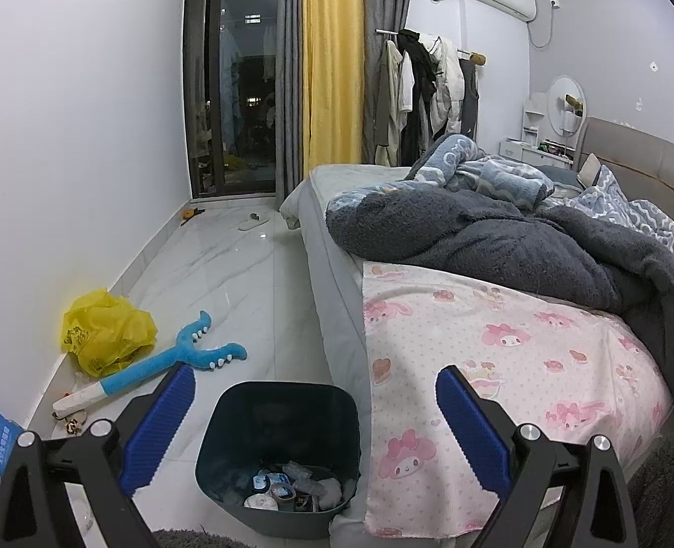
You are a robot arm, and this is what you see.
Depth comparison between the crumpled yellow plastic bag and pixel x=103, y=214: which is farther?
Pixel x=103, y=214

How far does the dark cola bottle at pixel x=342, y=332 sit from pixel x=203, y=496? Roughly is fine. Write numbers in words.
No dark cola bottle visible

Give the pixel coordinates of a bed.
x=488, y=328

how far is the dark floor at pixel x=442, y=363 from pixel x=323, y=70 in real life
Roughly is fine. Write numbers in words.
Can't see any dark floor

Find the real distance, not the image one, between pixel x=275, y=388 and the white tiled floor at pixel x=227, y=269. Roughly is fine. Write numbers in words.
One thousand twenty-four millimetres

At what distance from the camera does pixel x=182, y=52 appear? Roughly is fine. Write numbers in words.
One thousand six hundred twenty-nine millimetres

